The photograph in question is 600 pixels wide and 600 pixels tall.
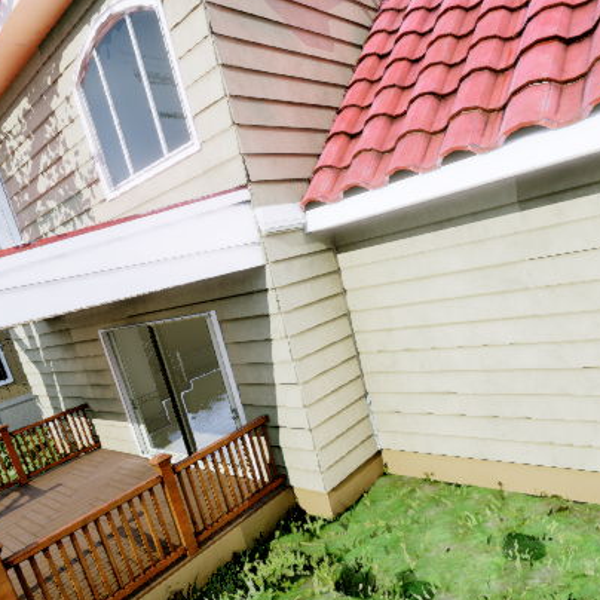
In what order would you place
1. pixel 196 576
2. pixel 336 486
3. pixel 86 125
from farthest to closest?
pixel 86 125 > pixel 336 486 > pixel 196 576

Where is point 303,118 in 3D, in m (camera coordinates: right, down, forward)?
(0.05, -1.86, 5.33)

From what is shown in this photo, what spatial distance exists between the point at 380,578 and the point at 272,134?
4278 mm

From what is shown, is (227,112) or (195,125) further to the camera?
(195,125)

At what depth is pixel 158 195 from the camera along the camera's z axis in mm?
5609

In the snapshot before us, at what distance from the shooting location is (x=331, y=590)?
3.76 meters

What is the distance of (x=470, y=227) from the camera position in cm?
446

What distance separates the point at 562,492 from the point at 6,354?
56.8 ft

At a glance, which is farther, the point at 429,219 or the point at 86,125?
the point at 86,125

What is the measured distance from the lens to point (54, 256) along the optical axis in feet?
10.9

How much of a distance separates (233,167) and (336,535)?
3.80m

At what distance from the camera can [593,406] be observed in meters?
4.02

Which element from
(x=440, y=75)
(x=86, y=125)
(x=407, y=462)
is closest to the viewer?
(x=440, y=75)

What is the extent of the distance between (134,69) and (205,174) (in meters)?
1.46

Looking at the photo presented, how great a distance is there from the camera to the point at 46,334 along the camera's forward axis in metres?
8.85

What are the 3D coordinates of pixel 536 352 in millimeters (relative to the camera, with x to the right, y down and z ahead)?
(2170, 502, 4261)

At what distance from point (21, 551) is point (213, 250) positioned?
280cm

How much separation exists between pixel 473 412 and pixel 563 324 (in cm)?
128

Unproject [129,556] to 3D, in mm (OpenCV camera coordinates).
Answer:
(-1723, 2608, 4533)

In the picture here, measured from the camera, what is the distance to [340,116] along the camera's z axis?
547 cm

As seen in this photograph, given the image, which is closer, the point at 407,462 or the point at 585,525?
the point at 585,525

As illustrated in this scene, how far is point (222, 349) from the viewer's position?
549 cm

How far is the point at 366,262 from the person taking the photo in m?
5.27
